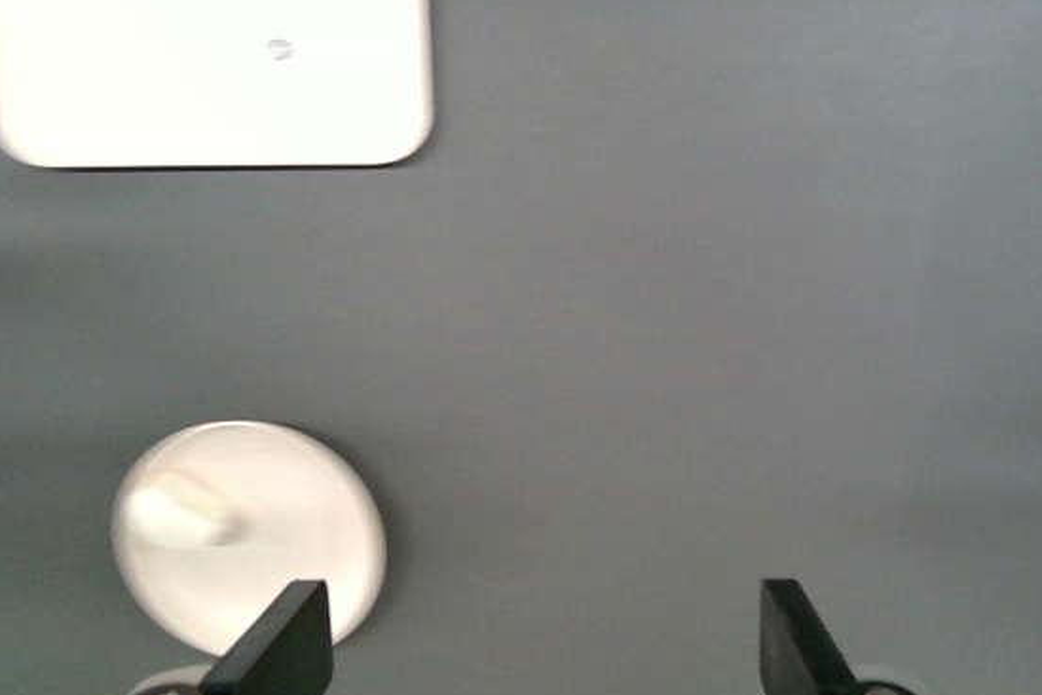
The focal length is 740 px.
Splitting the image down the middle, would the left piece hold less or more of the tray at (207, 23) than the right piece?
A: more
B: less
-> A
If I flick the bun sideways toward whichever left-or-right border of the image is closest, does it go right or left?
A: right
B: left
-> B
Because of the bun, which side of the frame is the risky lane, left or right?
A: left
B: right
-> A
Cutting the print down the middle and keeping only the left piece, would you still have most of the plate at (281, 544)?
A: yes
B: no
-> A
